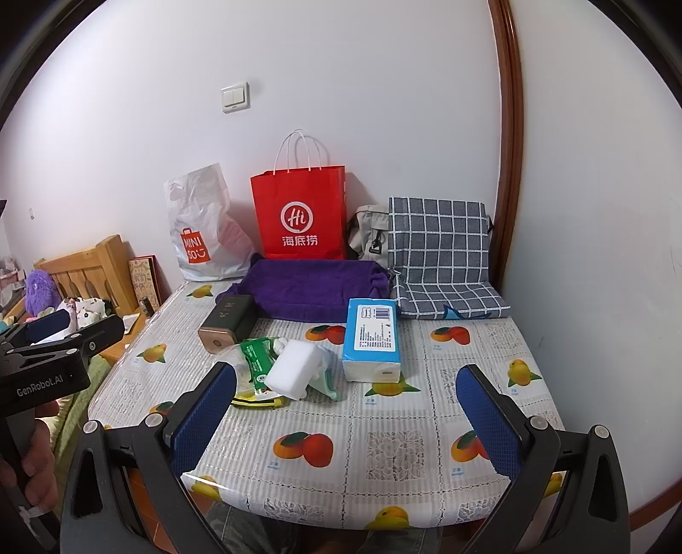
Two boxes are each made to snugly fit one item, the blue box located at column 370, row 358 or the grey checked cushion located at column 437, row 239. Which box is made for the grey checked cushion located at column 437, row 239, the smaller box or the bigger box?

The bigger box.

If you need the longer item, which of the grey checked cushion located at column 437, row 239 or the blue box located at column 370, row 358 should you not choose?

The blue box.

